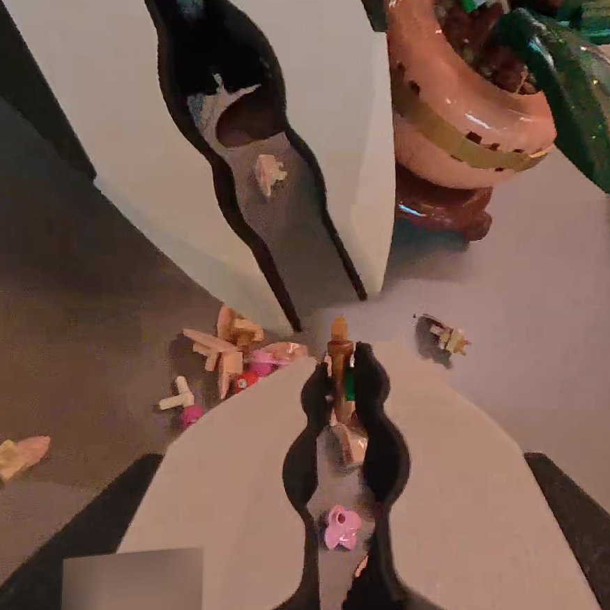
[request] does the grey table located at [587, 351] sit closer to the lens than pixel [269, 267] does
[reply] no
[request] Let me know the depth of pixel [231, 3]. Reply in plain English.
[reply] The picture puts pixel [231, 3] at a depth of 12.9 cm.
[request] Guess how far pixel [355, 214] is from the lens. Reply in plain English.
[reply] From the viewpoint of this photo, pixel [355, 214] is 13.1 cm away.
[request] i need the depth for pixel [104, 180]
Reply in plain English.
[reply] Along the camera's viewing axis, pixel [104, 180] is 13.4 cm out.
[request] Estimate the camera's range to pixel [154, 400]. Reply in plain English.
[reply] The distance from the camera to pixel [154, 400] comes out to 17.8 cm.
